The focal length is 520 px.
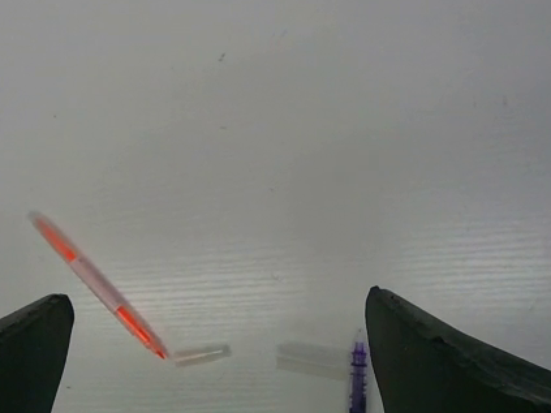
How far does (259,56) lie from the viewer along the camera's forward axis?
1.150ft

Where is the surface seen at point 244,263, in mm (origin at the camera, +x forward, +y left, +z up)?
(326, 20, -37)

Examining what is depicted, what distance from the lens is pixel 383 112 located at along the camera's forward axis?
327mm

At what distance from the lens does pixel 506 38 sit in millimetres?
321

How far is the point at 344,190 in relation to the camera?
12.69 inches

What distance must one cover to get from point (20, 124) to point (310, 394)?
0.939 ft

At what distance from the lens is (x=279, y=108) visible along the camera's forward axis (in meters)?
0.341

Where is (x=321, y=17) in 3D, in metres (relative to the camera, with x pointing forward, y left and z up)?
(0.347, -0.029, 0.123)

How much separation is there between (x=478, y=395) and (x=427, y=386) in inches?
0.86

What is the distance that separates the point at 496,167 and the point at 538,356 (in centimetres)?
10.7

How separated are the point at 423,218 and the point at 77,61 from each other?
0.886 ft

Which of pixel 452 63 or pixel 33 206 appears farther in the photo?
pixel 33 206

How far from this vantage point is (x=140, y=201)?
34.8 cm

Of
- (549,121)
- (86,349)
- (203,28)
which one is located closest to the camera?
(549,121)

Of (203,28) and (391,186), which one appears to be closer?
(391,186)

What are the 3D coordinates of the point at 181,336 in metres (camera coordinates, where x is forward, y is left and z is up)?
(0.324, 0.060, -0.084)

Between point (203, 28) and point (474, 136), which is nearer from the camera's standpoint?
point (474, 136)

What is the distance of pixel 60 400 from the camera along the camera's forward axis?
0.331 meters

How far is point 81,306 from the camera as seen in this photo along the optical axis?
341 millimetres

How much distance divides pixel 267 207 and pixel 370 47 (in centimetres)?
12.0

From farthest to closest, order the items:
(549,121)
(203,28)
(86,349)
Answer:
(203,28) → (86,349) → (549,121)

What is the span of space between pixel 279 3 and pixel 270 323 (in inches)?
8.37

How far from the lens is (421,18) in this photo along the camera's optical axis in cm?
33.4
